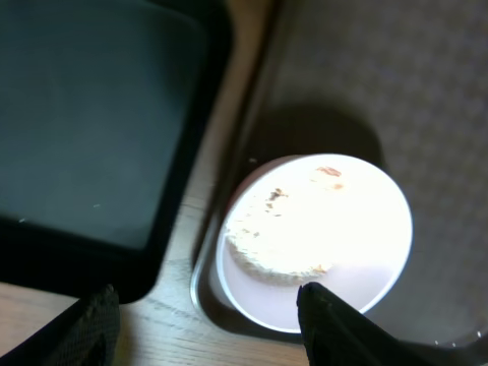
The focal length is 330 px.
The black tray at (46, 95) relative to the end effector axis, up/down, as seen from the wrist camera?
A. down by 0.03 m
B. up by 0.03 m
B. up by 0.03 m
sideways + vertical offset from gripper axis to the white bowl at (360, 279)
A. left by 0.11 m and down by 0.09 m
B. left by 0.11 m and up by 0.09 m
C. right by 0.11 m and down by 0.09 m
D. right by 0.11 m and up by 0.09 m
C. right by 0.11 m and down by 0.09 m
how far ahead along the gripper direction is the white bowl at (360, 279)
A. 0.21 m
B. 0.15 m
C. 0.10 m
C. 0.10 m
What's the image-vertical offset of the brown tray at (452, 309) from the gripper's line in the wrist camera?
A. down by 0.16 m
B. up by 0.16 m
A. down by 0.16 m
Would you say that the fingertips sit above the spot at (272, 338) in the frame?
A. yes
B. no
A. yes
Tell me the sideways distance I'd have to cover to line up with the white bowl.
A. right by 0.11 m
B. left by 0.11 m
A. right by 0.11 m
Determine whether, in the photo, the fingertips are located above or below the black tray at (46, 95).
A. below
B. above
A. below
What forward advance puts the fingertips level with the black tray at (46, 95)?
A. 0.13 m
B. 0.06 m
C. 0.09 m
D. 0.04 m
A. 0.13 m
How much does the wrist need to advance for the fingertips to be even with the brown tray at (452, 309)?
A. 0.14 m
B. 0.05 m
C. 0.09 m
A. 0.14 m
